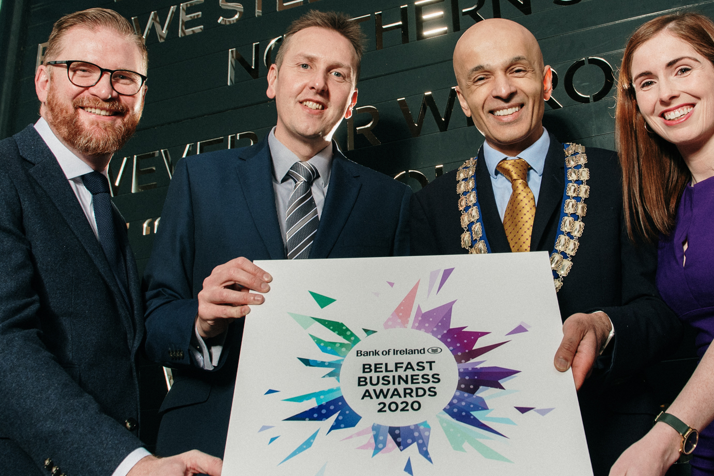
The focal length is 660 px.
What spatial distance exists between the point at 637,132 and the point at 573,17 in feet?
3.33

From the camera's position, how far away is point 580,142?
8.37 feet

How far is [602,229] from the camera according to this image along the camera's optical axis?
5.71 ft

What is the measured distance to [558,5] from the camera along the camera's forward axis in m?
2.74

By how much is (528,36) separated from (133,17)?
2.53 metres

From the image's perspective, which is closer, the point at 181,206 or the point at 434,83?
the point at 181,206

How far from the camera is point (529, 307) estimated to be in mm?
1386

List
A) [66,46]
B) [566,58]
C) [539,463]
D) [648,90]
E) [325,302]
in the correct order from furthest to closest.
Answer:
[566,58]
[66,46]
[648,90]
[325,302]
[539,463]

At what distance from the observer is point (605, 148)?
8.06 feet

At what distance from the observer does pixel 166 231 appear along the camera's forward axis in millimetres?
1968

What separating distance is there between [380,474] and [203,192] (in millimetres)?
1112

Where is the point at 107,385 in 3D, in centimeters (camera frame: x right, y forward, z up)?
(-61, 167, -36)

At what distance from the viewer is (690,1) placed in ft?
8.12

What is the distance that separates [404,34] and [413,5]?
15cm

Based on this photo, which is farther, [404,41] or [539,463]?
[404,41]

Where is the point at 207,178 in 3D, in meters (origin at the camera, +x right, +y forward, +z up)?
(-0.45, 2.03, 0.18)

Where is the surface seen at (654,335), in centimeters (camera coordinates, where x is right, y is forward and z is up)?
(70, 153, -23)

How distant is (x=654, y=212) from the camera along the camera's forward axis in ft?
5.68

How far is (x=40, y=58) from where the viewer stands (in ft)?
12.6

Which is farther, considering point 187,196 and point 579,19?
point 579,19

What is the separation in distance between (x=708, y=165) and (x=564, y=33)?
3.82ft

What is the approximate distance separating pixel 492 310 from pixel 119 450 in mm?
800

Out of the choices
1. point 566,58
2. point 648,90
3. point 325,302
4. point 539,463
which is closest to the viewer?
point 539,463
